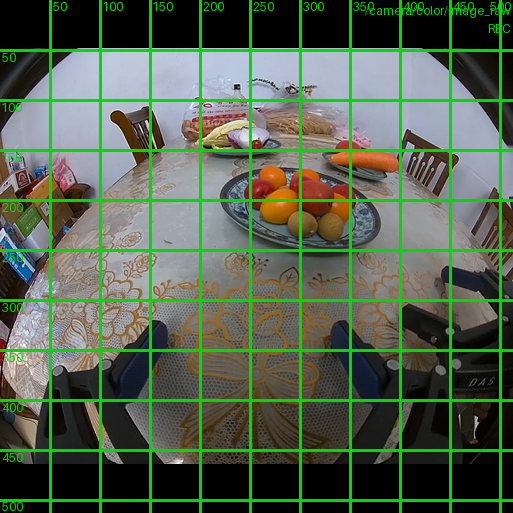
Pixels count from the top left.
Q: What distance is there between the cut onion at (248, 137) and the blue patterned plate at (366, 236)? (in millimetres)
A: 302
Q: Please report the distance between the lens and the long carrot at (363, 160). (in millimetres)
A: 282
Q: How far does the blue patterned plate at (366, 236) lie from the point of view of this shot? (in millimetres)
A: 154
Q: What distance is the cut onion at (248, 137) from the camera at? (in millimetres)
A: 324
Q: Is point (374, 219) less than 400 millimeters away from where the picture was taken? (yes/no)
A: yes
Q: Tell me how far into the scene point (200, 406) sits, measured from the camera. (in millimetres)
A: 84
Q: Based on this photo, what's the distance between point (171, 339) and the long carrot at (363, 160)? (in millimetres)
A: 400
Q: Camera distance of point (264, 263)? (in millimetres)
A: 155
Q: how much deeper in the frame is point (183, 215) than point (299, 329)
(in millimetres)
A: 88
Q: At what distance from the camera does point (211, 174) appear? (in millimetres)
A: 288
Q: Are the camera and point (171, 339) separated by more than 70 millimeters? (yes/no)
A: yes
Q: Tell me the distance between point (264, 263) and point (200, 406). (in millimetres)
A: 112
